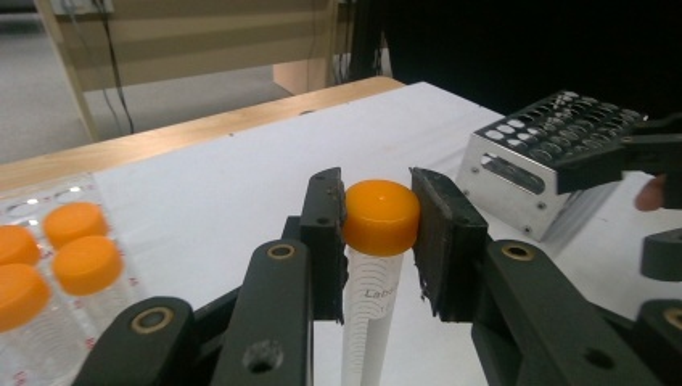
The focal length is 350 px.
> Compute the depth of the spot at (86, 307) in camera coordinates. I need it in inches.
~5.3 inches
> Compute the depth of the spot at (349, 55) in camera coordinates. I need it in inches.
~70.3 inches
> Compute the depth of the spot at (430, 338) in camera coordinates. I need it in inches.
~9.7 inches
> Compute the depth of the spot at (82, 102) in camera coordinates. I need it in inches.
~52.3 inches
